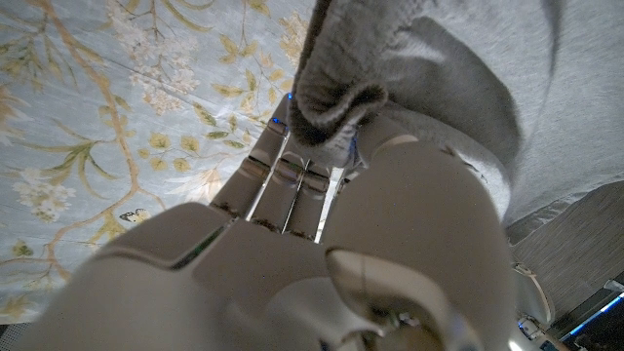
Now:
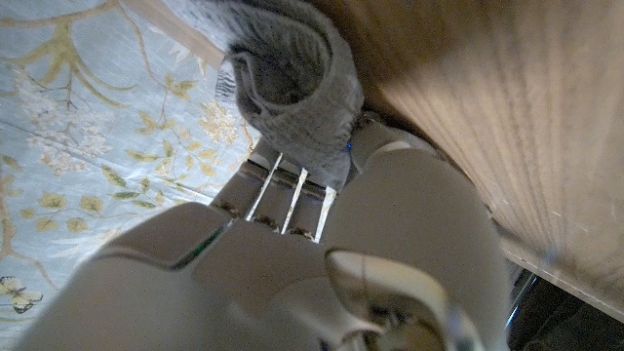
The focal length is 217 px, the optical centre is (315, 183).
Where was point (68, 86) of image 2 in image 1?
[152, 9]
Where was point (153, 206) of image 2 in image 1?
[242, 146]
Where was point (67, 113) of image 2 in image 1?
[157, 44]
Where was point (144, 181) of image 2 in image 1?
[232, 120]
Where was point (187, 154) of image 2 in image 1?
[270, 86]
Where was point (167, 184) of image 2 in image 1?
[252, 122]
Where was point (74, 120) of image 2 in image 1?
[164, 52]
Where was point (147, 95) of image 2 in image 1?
[226, 12]
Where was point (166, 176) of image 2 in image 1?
[251, 114]
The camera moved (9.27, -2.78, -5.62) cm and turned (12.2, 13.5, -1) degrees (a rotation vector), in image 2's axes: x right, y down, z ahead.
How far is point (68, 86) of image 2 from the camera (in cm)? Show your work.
Match in image 1: (152, 9)
Lens distortion: small, but non-square pixels can throw off triangulation
Depth by eye: about 35.0 cm
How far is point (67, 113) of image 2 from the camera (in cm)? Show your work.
Match in image 1: (157, 44)
Lens distortion: small, but non-square pixels can throw off triangulation
Depth by eye: about 36.0 cm
